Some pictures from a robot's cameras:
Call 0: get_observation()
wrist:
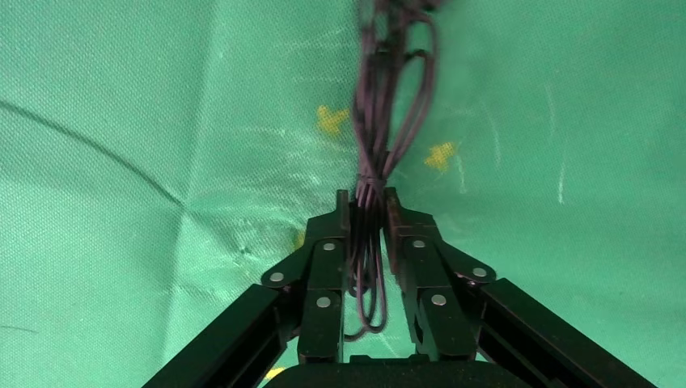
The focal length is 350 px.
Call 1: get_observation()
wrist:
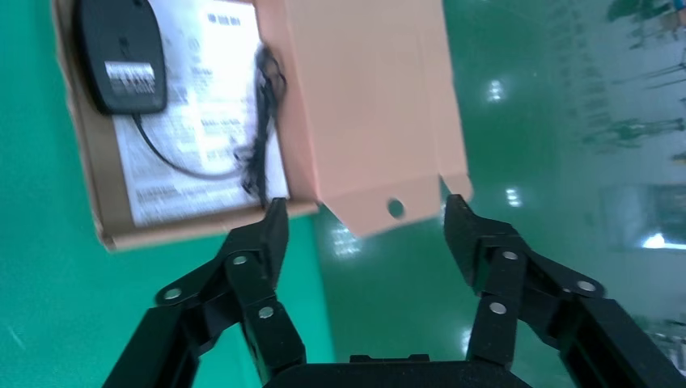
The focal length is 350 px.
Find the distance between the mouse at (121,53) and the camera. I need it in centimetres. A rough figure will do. 28
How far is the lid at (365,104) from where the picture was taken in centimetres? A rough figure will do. 38
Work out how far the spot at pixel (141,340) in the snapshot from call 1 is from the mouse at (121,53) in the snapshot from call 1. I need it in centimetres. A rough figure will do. 28
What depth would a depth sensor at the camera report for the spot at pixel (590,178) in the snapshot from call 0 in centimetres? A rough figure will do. 19
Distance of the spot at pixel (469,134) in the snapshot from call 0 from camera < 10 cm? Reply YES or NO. NO
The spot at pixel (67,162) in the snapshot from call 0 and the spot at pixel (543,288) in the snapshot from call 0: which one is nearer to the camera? spot at pixel (67,162) in the snapshot from call 0
